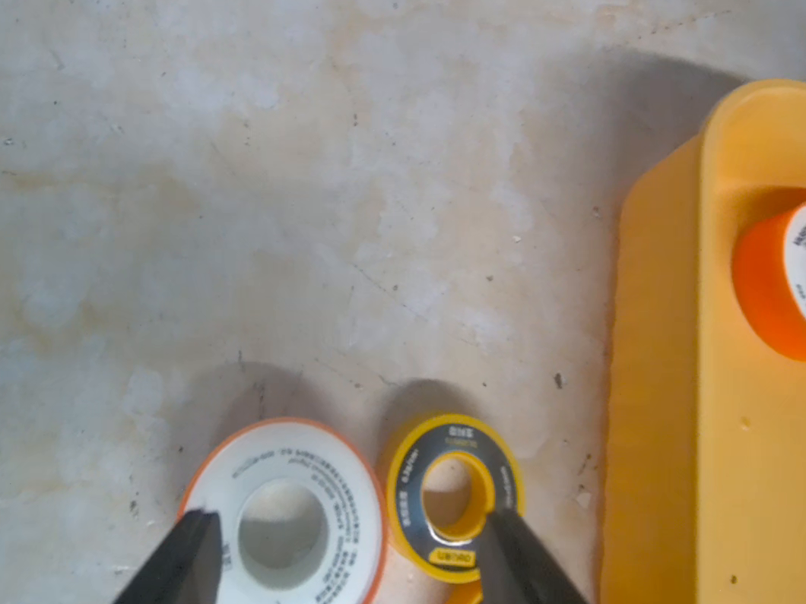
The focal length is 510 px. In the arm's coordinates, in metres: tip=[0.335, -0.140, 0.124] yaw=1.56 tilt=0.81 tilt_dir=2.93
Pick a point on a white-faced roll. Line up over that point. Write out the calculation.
White-faced roll: at (288, 485)
Going straight down, the gripper lands at: (313, 482)
Error right in the image ~ -0.007 m
Error up in the image ~ -0.003 m
Image right, in the arm's axes = (cos(yaw), sin(yaw)) = (cos(1.56), sin(1.56)) = (0.011, 1.000)
Image up, in the arm's axes = (-sin(yaw), cos(yaw)) = (-1.000, 0.011)
Move = error right * image right + error up * image up = -0.007 * (0.011, 1.000) + (-0.003) * (-1.000, 0.011) = (0.003, -0.007) m
New position = tip + move = (0.335, -0.140) + (0.003, -0.007) = (0.338, -0.147) m
Length of the move = sqrt(0.003**2 + (-0.007)**2) = 0.008 m
Lined up before the move (within 0.02 m)? 0.008 < 0.02, so yes
